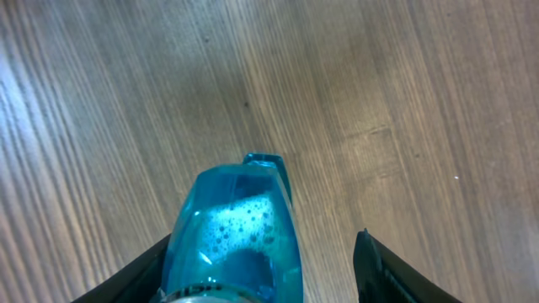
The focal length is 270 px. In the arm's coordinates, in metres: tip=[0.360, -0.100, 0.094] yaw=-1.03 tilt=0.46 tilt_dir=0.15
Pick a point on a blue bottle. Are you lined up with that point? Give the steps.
Blue bottle: pixel (232, 262)
Spot straight below the gripper: (240, 193)
Gap right in the image: about -0.013 m
Gap up in the image: about 0.005 m (measured parallel to the ground, though from here the point appears below the landing spot)
Image right, in the arm's axes = (cos(yaw), sin(yaw)) = (cos(-1.03), sin(-1.03)) = (0.515, -0.857)
Image up, in the arm's axes = (-sin(yaw), cos(yaw)) = (0.857, 0.515)
Move = gap right * image right + gap up * image up = -0.013 * (0.515, -0.857) + 0.005 * (0.857, 0.515) = (-0.002, 0.014) m
Target = tip + move = (0.360, -0.100) + (-0.002, 0.014) = (0.358, -0.086) m
Distance to move = sqrt((-0.002)^2 + 0.014^2) = 0.014 m
Lined up (within 0.02 m)? 0.014 < 0.02, so yes
